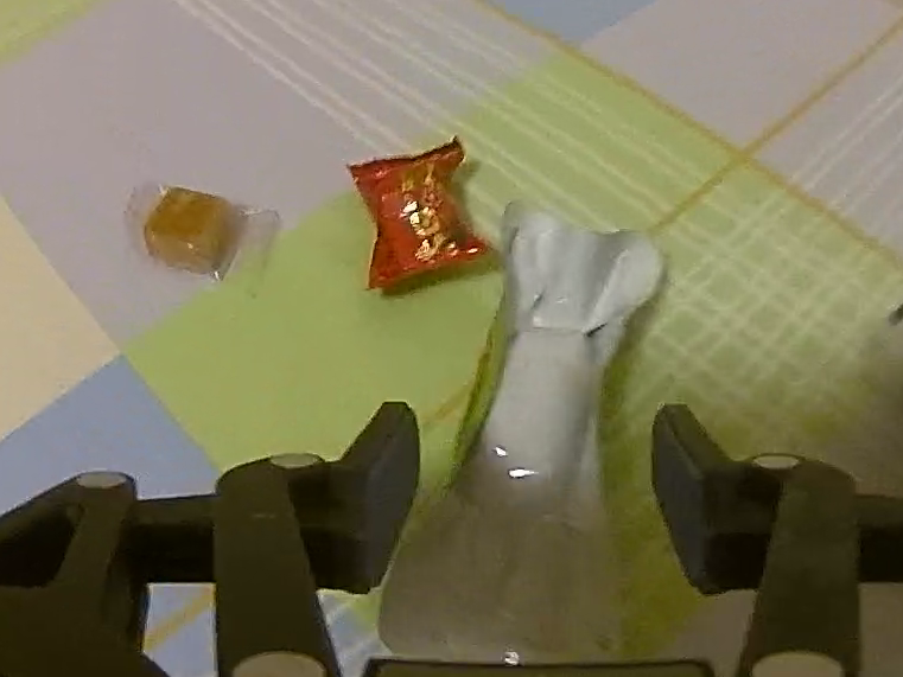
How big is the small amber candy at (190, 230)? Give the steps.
True size ~ 2.2 cm
Edges: (178, 267), (203, 192)
Apparent size = sqrt((203 - 178)**2 + (267 - 192)**2) = 79 px
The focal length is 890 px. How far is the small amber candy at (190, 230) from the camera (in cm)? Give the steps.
Distance from the camera = focal length * true size / apparent size = 890 * 2.2 / 79 = 24.8 cm
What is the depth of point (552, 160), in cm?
26.7
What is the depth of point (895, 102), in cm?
29.1
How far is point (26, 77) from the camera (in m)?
0.28
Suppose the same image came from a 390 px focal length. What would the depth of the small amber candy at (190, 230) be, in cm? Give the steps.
Distance from the camera = focal length * true size / apparent size = 390 * 2.2 / 79 = 10.9 cm
